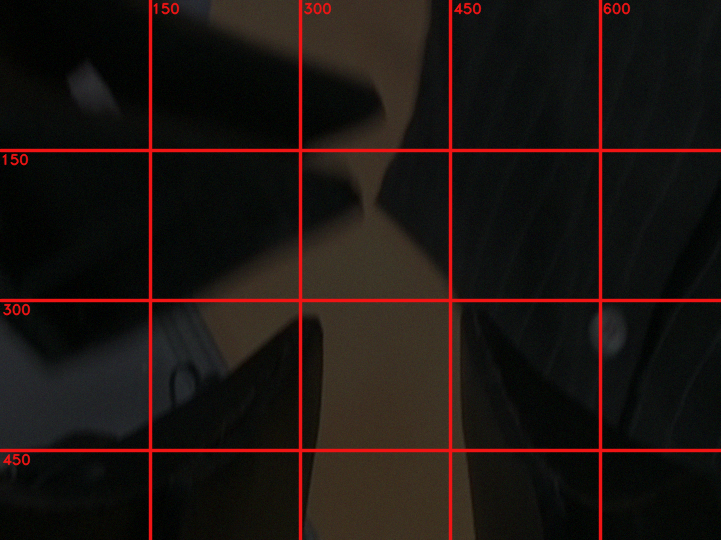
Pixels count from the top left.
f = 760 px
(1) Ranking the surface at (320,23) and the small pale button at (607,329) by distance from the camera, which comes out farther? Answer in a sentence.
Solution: The surface at (320,23) is the more distant one.
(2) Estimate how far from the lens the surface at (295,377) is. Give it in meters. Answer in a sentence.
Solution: It's about 0.114 m away.
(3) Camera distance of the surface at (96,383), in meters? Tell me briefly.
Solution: 0.796 m.
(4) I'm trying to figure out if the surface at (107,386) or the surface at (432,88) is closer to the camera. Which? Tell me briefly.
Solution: the surface at (432,88)
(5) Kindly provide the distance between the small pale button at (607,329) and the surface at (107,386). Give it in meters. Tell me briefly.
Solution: Roughly 0.670 m.
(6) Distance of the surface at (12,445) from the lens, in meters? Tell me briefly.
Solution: Somewhere near 0.792 m.
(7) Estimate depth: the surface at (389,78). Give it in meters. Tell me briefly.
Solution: Depth: 0.356 m.
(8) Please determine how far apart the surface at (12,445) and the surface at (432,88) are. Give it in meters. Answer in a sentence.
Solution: The distance is about 0.659 m.
